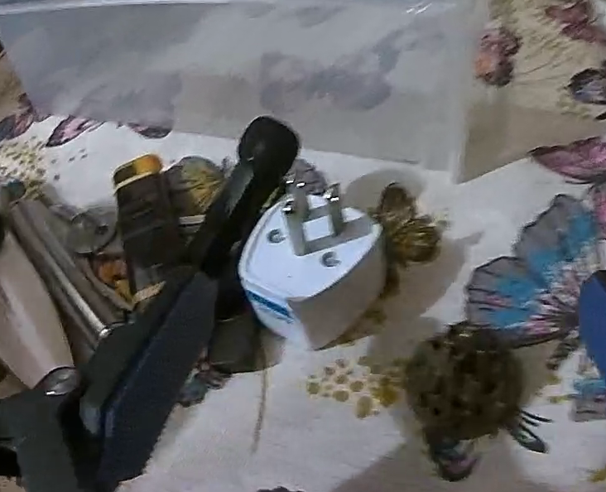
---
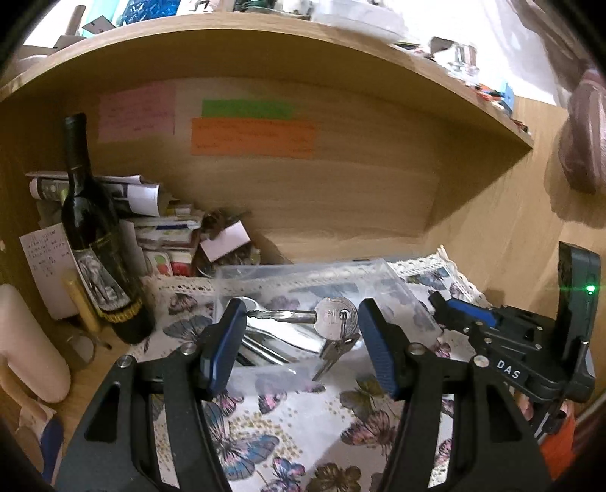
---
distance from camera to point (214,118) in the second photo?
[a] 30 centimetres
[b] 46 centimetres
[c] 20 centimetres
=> [a]
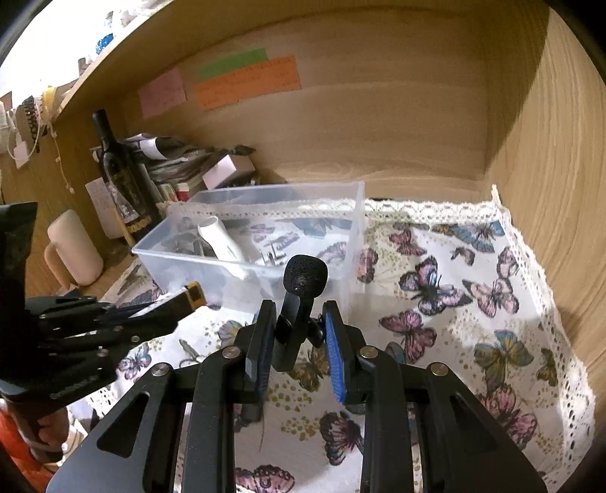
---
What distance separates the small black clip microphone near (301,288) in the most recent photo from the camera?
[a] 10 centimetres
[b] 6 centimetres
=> [a]
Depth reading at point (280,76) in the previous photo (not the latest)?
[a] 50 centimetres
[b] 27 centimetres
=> [b]
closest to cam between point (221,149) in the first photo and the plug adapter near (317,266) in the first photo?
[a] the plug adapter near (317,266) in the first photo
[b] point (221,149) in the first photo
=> [a]
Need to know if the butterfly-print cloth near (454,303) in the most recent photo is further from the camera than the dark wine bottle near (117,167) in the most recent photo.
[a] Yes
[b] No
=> [b]
